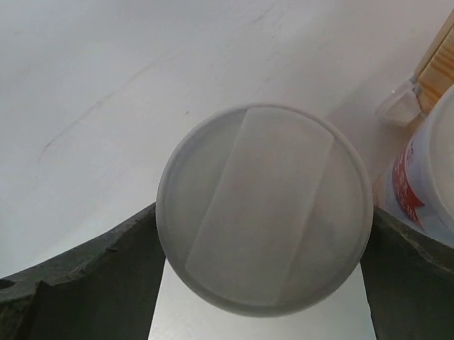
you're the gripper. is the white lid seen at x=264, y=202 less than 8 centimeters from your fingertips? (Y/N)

Y

